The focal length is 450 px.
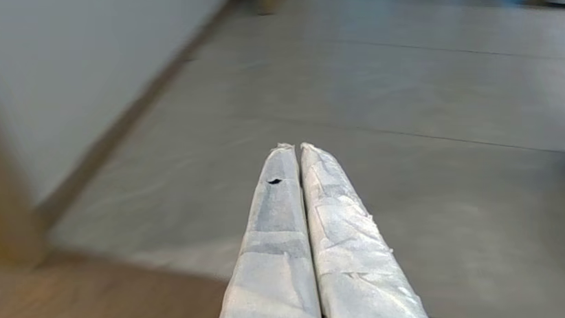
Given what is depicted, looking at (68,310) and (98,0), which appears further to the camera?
(98,0)

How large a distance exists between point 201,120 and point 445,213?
2.453ft

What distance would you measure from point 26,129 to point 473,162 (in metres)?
1.09

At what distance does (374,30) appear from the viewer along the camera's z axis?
191.1cm

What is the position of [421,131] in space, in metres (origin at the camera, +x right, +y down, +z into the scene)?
(0.402, -0.077, 1.329)

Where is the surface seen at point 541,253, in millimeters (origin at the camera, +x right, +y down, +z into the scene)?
(553, 204, 976)

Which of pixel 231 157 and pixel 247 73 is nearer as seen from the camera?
pixel 231 157

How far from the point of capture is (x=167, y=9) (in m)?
1.49

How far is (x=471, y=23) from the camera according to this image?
1969 millimetres

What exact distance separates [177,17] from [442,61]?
3.187ft

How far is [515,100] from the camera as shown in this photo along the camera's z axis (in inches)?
58.11

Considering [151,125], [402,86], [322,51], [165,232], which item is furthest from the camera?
[322,51]

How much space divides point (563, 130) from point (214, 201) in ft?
3.38

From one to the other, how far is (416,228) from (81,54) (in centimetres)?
89.3

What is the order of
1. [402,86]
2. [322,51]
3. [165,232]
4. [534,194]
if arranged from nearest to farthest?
[165,232], [534,194], [402,86], [322,51]

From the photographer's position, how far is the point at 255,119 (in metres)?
1.38

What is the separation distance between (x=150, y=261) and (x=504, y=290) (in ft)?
2.39

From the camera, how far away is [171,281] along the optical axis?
35.51 inches

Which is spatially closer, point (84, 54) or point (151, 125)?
point (84, 54)

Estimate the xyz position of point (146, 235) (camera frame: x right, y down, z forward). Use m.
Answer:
(-0.313, 0.176, 0.999)

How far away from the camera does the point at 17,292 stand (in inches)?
34.41

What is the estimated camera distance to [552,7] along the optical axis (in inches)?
83.01

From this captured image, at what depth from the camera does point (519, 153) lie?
1.25 m
